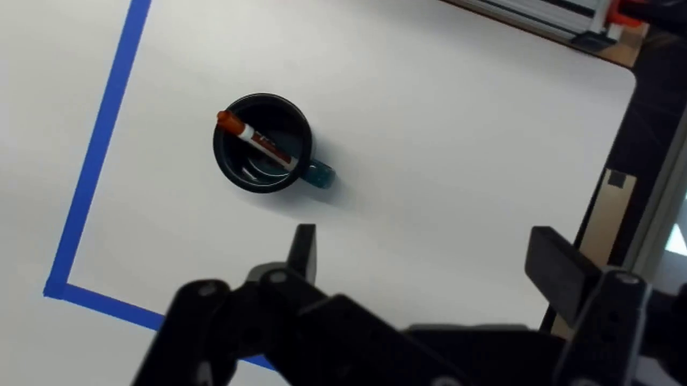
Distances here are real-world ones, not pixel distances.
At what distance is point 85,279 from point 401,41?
0.51 m

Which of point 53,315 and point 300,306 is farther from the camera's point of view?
point 53,315

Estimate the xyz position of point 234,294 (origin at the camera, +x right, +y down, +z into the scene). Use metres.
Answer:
(-0.032, 0.029, 0.114)

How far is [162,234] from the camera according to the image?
50.5cm

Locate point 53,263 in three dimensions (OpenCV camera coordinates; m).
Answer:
(-0.378, 0.089, 0.510)

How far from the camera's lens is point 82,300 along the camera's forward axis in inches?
20.23

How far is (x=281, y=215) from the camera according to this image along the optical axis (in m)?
0.50

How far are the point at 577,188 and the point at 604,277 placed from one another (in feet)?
1.44

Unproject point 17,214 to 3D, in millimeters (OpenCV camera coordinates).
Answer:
(-419, 25, 504)

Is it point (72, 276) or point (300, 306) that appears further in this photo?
point (72, 276)

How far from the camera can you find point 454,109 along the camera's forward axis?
1.609 feet

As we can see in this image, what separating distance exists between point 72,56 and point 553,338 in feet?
1.93

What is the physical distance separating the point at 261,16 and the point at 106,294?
0.41 metres

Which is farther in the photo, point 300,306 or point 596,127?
point 596,127

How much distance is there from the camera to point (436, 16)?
0.48m

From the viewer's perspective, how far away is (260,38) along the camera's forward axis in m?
0.48

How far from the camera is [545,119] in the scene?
0.49 metres

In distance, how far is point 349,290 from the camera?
510 mm

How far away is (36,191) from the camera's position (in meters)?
0.50

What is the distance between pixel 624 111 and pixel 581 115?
0.05 meters

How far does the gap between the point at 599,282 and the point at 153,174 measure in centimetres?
50.1
